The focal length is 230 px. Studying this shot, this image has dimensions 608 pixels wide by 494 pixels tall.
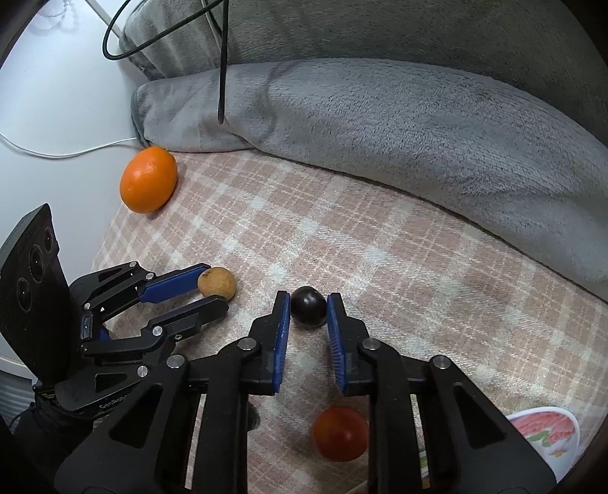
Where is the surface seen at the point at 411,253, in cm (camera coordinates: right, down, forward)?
(6.2, 0.8, 12.8)

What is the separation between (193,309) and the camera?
126 mm

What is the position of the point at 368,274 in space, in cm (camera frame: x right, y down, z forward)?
(3.7, 2.0, 13.3)

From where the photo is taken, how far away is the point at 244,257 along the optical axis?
0.540 feet

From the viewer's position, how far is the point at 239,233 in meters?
0.173

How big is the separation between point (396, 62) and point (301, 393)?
20.0 cm

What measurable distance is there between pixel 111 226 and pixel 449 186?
40.6 cm

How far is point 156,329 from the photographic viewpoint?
110 millimetres

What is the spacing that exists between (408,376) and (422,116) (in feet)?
0.383

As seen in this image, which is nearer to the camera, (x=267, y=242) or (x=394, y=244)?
(x=394, y=244)

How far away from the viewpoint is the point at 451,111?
8.8cm

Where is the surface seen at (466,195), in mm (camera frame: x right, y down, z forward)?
(87, -24, 104)

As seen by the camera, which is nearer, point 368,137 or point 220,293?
point 368,137

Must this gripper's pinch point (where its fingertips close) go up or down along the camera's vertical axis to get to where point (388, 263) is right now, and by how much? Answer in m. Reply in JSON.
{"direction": "up", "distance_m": 0.023}

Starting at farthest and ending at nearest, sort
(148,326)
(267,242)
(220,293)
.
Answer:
1. (267,242)
2. (220,293)
3. (148,326)

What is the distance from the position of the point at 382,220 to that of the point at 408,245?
0.023 m

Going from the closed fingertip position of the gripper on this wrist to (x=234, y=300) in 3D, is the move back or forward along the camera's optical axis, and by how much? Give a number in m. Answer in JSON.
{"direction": "forward", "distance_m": 0.025}

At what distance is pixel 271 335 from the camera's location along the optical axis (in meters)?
0.084

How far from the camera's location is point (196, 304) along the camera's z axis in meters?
0.128

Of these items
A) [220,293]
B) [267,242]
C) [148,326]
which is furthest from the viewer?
[267,242]

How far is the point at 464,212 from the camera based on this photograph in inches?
4.47

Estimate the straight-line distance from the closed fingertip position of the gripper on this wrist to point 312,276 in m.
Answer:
0.020

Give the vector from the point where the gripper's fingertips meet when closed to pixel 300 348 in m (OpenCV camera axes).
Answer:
(-0.004, 0.028, 0.000)

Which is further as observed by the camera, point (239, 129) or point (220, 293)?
point (239, 129)

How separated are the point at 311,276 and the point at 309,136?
0.303 ft

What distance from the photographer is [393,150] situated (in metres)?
0.113

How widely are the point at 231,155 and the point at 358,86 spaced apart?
147mm
